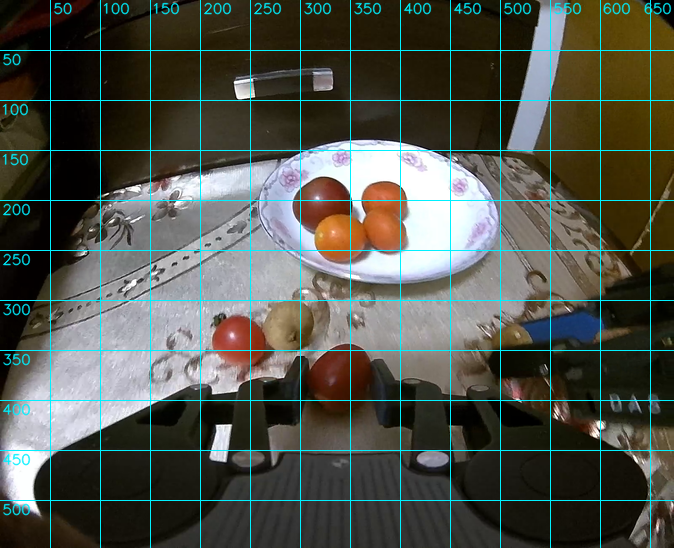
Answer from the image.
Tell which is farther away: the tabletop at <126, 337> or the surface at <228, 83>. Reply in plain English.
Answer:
Between the tabletop at <126, 337> and the surface at <228, 83>, the object deeper in the scene is the surface at <228, 83>.
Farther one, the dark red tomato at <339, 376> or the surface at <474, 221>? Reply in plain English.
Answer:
Comparing the dark red tomato at <339, 376> with the surface at <474, 221>, the object at greater depth is the surface at <474, 221>.
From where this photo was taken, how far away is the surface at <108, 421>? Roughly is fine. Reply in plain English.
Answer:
From where the picture was taken, the surface at <108, 421> is about 0.14 meters away.
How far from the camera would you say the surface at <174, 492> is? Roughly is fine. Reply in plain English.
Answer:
The depth of the surface at <174, 492> is 0.05 meters.
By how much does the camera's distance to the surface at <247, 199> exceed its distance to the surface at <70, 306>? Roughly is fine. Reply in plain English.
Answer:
The camera's distance to the surface at <247, 199> is greater than its distance to the surface at <70, 306> by 0.08 meters.
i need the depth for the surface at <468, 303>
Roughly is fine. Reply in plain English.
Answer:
The distance from the camera to the surface at <468, 303> is 0.20 meters.
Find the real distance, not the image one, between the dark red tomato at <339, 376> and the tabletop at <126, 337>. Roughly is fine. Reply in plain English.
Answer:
The estimated distance from the tabletop at <126, 337> to the dark red tomato at <339, 376> is 0.15 meters.
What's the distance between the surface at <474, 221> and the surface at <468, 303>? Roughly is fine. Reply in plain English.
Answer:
A straight line from the surface at <474, 221> to the surface at <468, 303> would be 0.07 meters long.
